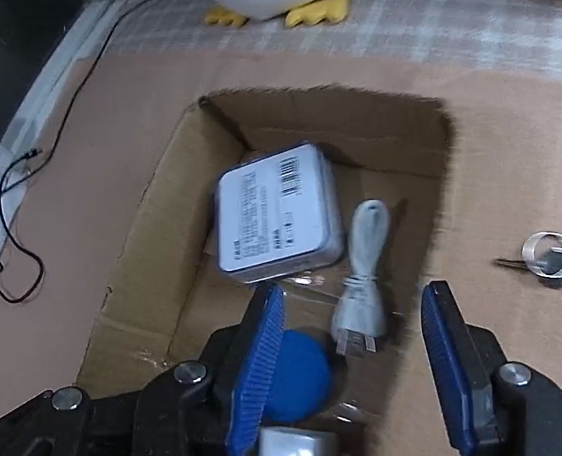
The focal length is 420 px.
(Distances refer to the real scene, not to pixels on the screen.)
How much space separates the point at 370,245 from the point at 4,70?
58.2 centimetres

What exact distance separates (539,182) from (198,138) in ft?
0.676

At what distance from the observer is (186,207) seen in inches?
10.58

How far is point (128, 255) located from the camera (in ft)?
0.791

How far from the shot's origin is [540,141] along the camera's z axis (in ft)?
0.663

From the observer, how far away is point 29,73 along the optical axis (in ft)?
1.724

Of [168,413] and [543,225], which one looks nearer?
[168,413]

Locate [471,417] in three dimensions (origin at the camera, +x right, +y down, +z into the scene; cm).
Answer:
(3.3, 3.5, 6.6)

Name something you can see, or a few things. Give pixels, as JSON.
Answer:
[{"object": "white cable", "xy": [365, 263]}]

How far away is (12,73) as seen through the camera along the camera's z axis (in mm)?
503

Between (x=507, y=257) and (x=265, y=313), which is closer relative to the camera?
(x=265, y=313)

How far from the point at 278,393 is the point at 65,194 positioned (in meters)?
0.330

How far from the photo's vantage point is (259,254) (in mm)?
227

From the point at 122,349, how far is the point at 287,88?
0.604 ft

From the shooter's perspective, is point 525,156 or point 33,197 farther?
point 33,197

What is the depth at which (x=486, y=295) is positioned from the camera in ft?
0.633

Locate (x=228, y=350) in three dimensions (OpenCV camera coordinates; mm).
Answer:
(-12, 28, 93)

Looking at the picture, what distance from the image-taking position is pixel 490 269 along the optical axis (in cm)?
19.6
